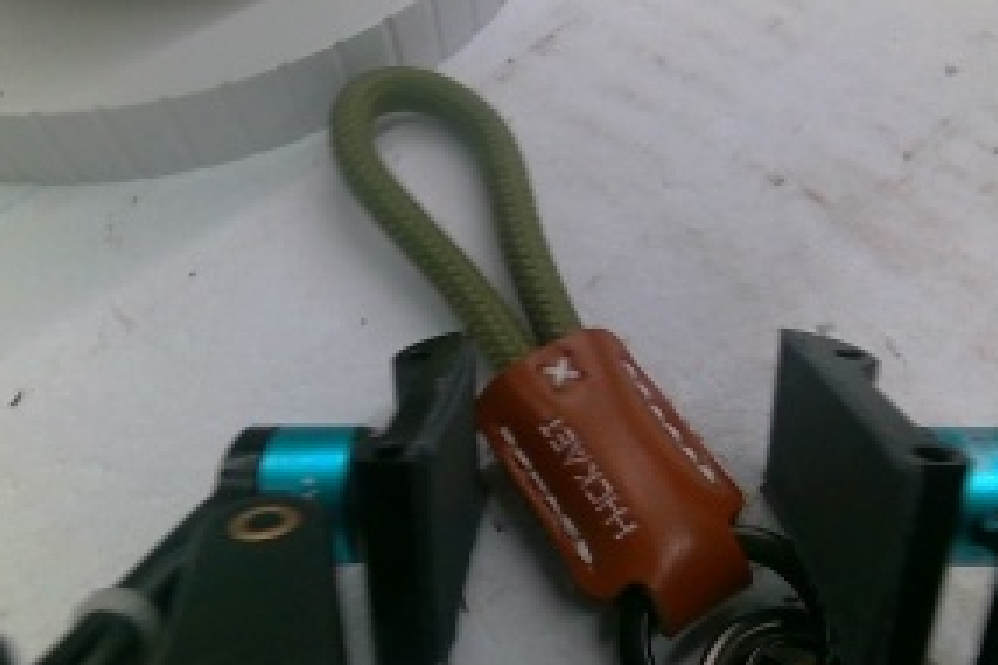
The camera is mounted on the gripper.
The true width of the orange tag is 0.9 inches.
